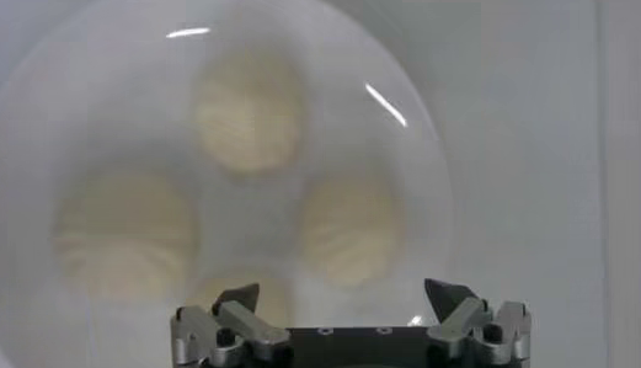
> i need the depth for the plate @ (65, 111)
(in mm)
256 millimeters
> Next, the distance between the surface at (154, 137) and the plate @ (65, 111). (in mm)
53 millimeters
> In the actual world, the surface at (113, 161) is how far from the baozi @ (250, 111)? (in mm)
98 millimeters
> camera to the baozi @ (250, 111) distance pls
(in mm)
302 millimeters
